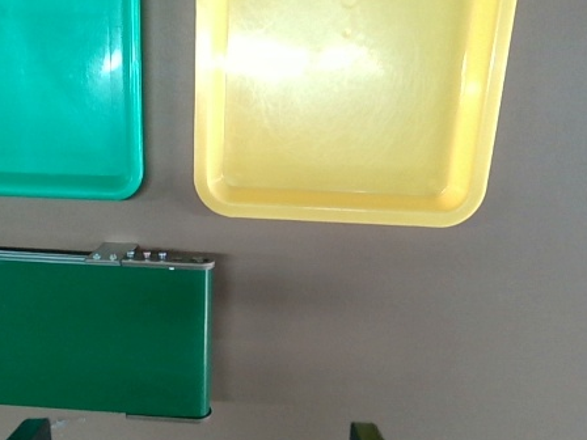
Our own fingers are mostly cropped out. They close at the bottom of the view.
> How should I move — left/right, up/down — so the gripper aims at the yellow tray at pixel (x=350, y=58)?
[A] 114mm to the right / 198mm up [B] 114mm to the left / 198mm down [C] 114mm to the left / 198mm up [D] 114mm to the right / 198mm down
[A] 114mm to the right / 198mm up
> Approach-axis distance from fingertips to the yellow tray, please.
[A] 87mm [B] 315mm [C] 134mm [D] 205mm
[B] 315mm
